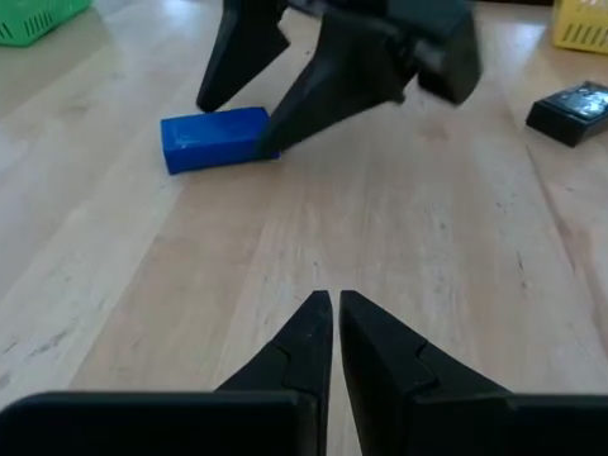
> Is the surface at (518,176) less than 15 cm away from where the picture was taken?
no
> Let me know the depth of the surface at (556,53). I need it in cm. Round it.
36 cm
> Find the distance between the surface at (151,158) and the camera. I need it in cm. Round it.
23 cm
> How far is the surface at (350,392) from where the picture was taken in cm? Round it.
10 cm
> How far is the surface at (350,392) away from the surface at (151,158) in cm? Round it.
18 cm
